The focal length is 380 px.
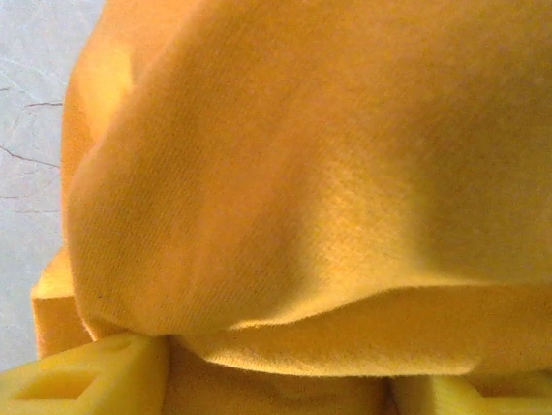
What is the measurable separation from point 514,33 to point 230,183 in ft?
0.155

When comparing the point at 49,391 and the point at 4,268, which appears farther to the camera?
the point at 4,268

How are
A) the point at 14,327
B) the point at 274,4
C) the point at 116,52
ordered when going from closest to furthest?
1. the point at 274,4
2. the point at 116,52
3. the point at 14,327

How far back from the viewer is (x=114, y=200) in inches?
2.59

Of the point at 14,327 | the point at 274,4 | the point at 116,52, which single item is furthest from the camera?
the point at 14,327

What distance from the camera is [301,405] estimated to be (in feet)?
0.274

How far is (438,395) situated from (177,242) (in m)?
0.052

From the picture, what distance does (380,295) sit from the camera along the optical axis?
6.9 cm

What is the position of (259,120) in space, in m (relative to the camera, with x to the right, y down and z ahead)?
(-0.003, -0.014, 0.063)

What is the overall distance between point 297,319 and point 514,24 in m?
0.057

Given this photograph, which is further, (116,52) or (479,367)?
(116,52)

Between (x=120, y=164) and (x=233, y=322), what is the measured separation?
0.034 m

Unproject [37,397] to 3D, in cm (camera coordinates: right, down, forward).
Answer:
(-4.1, 3.3, 6.5)

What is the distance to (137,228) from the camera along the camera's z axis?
0.223ft

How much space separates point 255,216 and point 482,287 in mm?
42

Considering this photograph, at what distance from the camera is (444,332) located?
66mm

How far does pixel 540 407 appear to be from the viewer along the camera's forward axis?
58 mm

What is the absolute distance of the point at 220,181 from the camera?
2.58 inches

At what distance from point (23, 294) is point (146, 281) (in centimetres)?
6.5

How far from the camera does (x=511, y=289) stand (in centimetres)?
6.6

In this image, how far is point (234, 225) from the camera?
0.064m

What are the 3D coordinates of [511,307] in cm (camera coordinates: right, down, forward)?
(4.1, 1.7, 6.5)

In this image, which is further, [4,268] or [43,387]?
[4,268]
